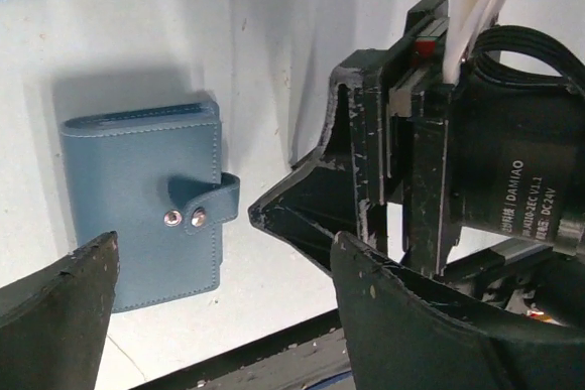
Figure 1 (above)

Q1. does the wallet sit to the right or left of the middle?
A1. Left.

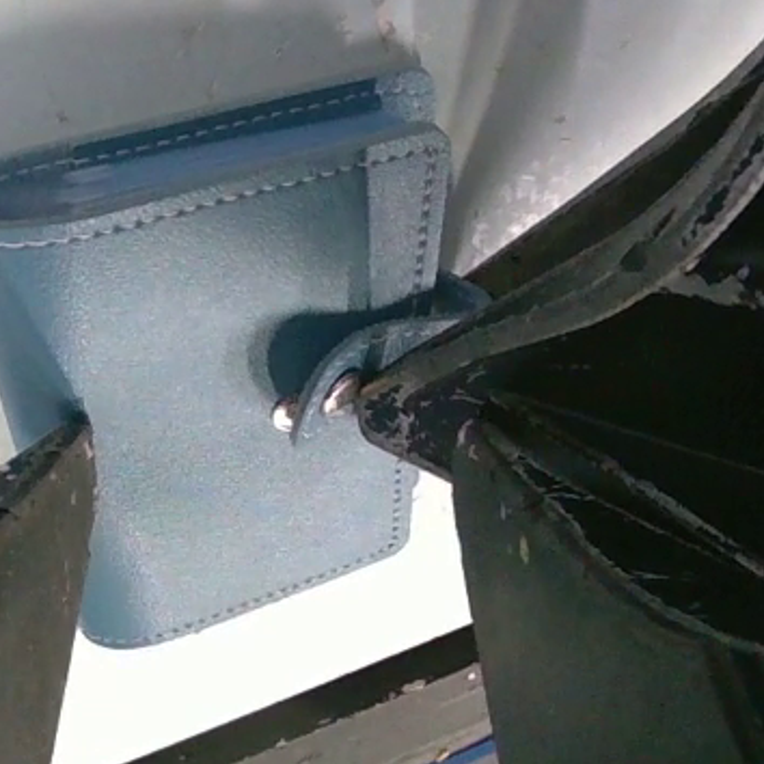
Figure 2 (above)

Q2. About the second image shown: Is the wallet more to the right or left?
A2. Left.

